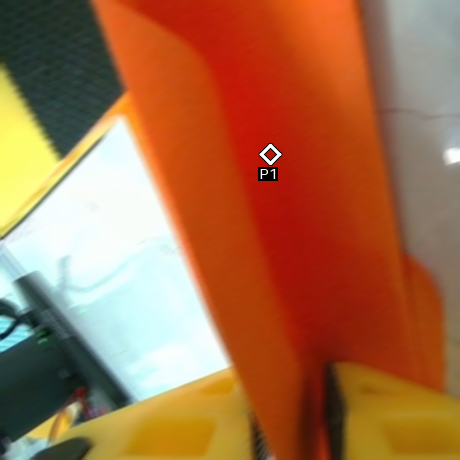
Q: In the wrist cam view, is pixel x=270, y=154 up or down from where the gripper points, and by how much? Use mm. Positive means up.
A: 48
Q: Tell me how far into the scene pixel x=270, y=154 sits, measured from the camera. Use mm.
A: 71
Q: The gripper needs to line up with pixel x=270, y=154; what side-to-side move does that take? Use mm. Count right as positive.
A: -4
